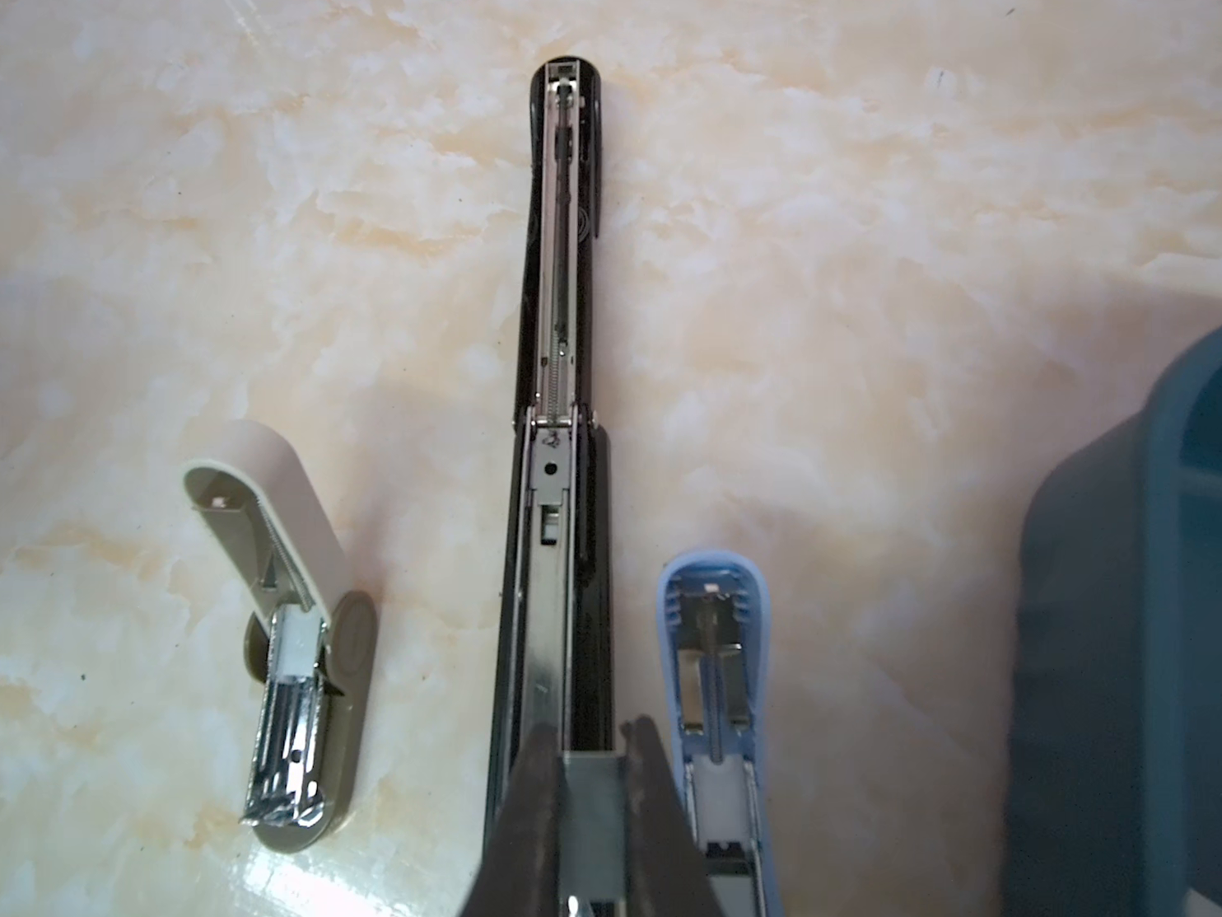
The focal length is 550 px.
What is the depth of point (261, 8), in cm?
28.8
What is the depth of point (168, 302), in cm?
23.0
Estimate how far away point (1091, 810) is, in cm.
10.5
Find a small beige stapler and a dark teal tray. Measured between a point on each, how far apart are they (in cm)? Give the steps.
Small beige stapler: pixel (247, 485), depth ≈ 12.7 cm
Dark teal tray: pixel (1202, 533), depth ≈ 15.8 cm
Difference in the image plane ≈ 25.5 cm
Depth difference = 15.8 - 12.7 = 3.1 cm
Total distance = √(difference in the image plane² + depth difference²) = √(25.5² + 3.1²) = 25.7 cm
